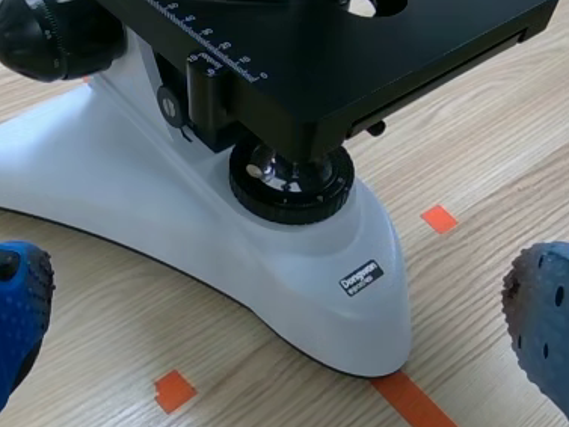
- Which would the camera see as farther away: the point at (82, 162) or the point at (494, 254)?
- the point at (494, 254)
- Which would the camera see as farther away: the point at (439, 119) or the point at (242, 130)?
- the point at (439, 119)
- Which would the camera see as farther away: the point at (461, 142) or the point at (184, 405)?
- the point at (461, 142)
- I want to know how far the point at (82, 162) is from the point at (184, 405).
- 15.0 cm
